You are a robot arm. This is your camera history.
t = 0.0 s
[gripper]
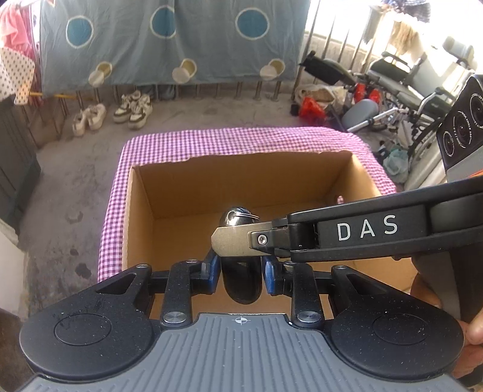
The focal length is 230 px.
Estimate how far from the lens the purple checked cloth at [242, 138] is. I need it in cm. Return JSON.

{"value_cm": 45.2}

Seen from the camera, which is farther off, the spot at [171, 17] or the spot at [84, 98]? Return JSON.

{"value": "spot at [84, 98]"}

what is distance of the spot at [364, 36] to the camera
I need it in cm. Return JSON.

{"value_cm": 108.3}

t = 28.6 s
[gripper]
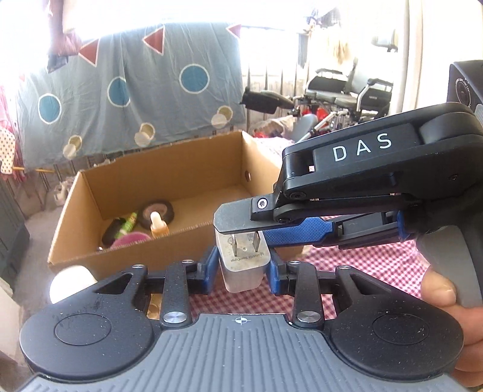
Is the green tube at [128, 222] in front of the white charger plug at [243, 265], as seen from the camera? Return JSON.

{"value": false}

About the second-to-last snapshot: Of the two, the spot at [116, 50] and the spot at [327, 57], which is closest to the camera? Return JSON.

{"value": "spot at [116, 50]"}

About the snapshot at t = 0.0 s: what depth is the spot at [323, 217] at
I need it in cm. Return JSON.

{"value_cm": 7.6}

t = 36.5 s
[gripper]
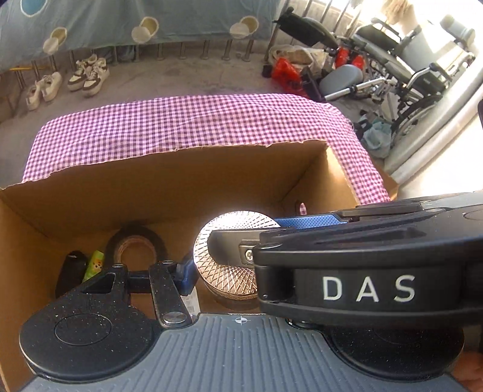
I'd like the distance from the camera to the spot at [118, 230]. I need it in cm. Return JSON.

{"value_cm": 20.5}

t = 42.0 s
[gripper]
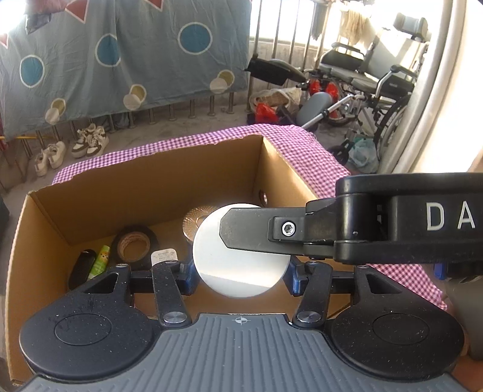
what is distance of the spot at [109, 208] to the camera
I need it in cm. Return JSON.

{"value_cm": 24.6}

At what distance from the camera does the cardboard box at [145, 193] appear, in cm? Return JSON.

{"value_cm": 25.4}

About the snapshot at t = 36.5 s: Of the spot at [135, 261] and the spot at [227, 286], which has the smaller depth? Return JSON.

{"value": "spot at [227, 286]"}

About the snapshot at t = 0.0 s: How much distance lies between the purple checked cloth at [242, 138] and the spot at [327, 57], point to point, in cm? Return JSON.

{"value_cm": 133.3}

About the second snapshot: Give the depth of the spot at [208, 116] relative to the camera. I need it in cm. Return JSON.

{"value_cm": 152.2}

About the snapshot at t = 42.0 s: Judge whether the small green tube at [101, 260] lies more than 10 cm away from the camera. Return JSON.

{"value": true}

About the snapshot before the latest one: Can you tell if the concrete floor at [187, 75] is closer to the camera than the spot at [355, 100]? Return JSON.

{"value": true}

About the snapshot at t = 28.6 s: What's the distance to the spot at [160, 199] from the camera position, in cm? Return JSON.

{"value_cm": 39.7}

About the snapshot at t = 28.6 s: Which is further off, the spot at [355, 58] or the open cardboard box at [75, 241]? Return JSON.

{"value": "spot at [355, 58]"}

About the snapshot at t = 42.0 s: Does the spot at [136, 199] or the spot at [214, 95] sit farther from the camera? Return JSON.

{"value": "spot at [214, 95]"}

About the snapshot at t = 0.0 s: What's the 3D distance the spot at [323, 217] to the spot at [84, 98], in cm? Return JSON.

{"value_cm": 177.7}

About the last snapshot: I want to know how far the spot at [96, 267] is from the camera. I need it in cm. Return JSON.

{"value_cm": 22.8}

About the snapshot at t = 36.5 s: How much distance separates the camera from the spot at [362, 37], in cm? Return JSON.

{"value_cm": 84.0}

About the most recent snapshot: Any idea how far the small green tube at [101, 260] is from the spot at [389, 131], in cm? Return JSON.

{"value_cm": 126.5}

